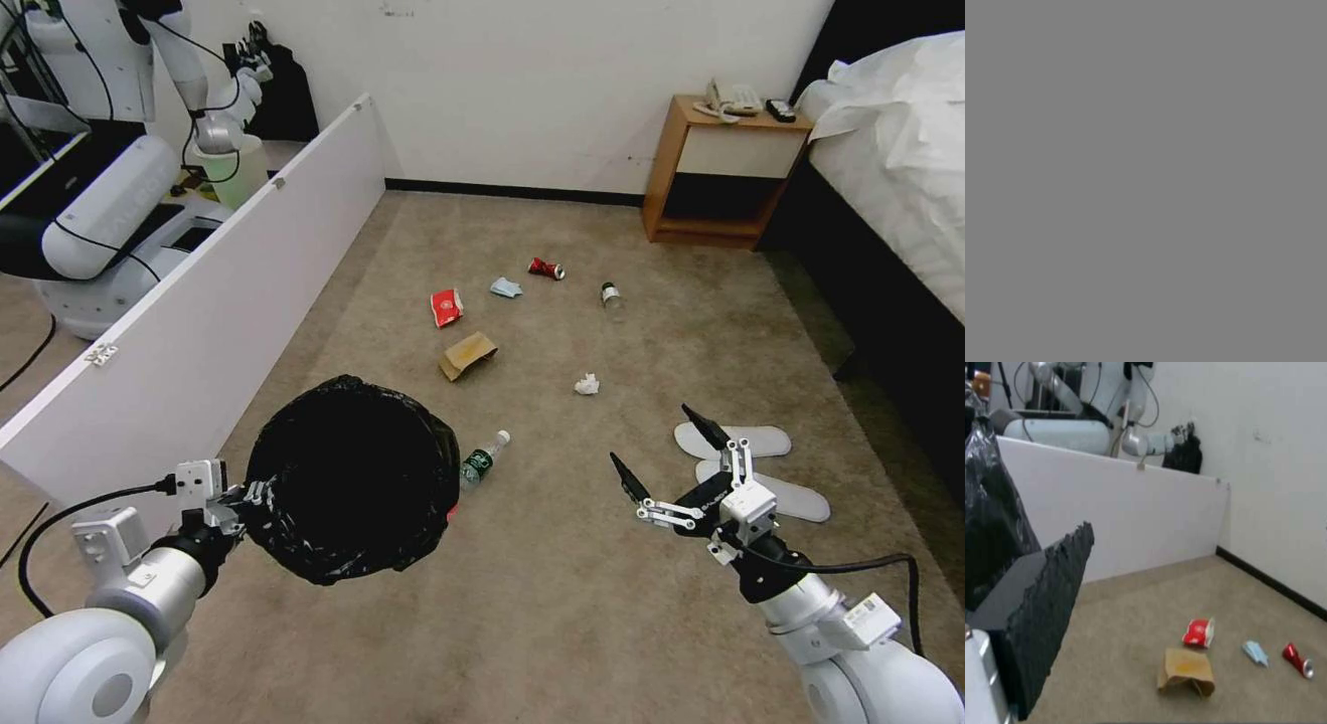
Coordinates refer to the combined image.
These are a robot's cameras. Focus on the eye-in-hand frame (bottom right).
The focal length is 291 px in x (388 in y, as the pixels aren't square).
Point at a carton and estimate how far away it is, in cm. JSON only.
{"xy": [1199, 632], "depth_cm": 108.2}
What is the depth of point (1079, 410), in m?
1.603
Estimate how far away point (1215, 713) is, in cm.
84.1
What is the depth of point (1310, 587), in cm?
170.1
